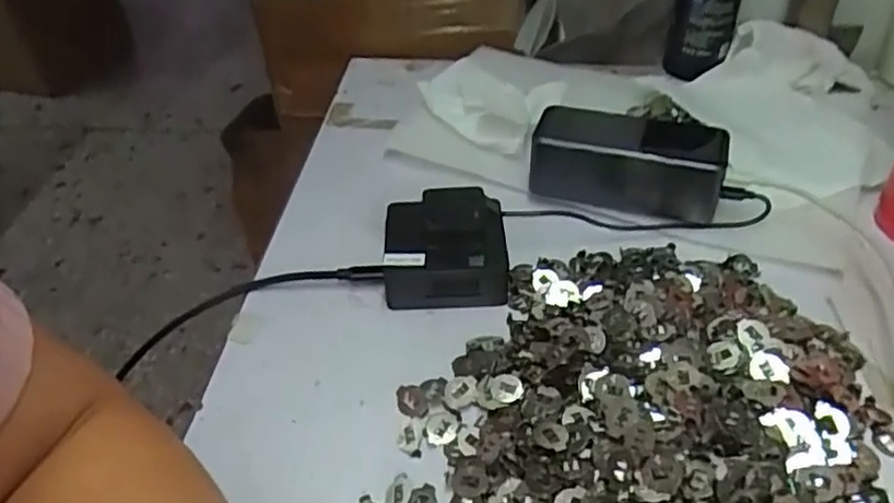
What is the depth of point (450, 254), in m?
0.427
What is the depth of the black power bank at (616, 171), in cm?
49.8
